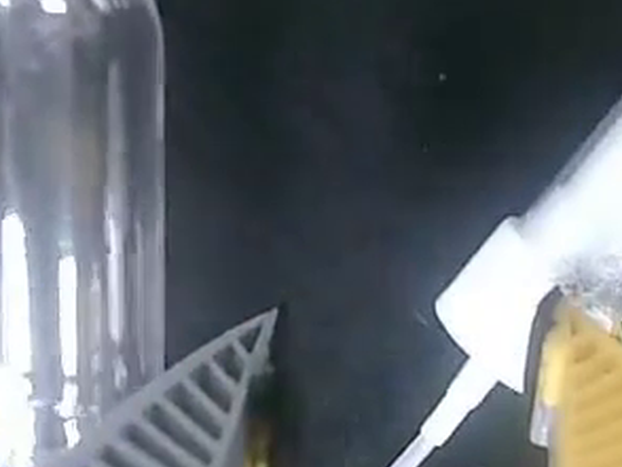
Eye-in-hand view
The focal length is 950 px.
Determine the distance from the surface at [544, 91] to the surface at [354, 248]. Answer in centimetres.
About 4.5 centimetres apart.
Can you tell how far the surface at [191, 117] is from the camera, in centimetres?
The surface at [191, 117] sits about 17.6 centimetres away.
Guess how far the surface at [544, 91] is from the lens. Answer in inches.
6.2 inches or so.
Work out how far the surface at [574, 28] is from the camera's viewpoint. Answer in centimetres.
It's about 15.7 centimetres away.
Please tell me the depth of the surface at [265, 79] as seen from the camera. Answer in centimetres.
Looks like 17.3 centimetres.
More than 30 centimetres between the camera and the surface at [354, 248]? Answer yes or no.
no
